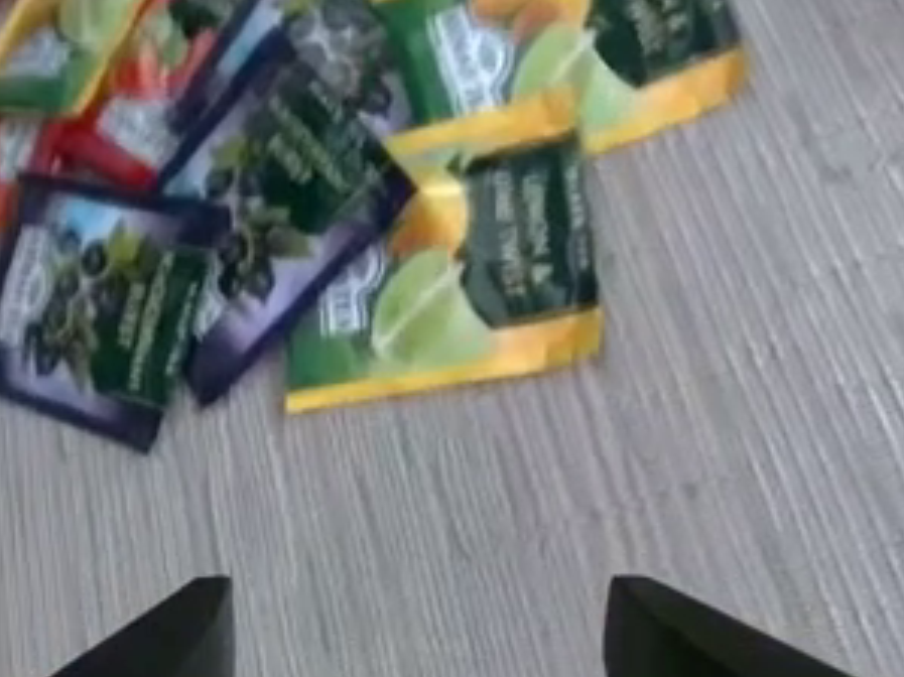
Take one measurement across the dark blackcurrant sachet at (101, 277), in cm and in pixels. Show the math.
Actual span: about 6.3 cm
Opposite edges: (59, 418), (127, 193)
Apparent span = sqrt((127 - 59)^2 + (418 - 193)^2) = 235 px
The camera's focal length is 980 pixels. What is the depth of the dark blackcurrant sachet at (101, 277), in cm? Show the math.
Distance from the camera = focal length * actual span / apparent span = 980 * 6.3 / 235 = 26.3 cm
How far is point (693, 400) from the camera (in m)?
0.20
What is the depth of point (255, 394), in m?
0.24
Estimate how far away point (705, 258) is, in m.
0.20
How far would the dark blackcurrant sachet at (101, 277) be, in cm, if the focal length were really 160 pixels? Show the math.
Distance from the camera = focal length * actual span / apparent span = 160 * 6.3 / 235 = 4.3 cm
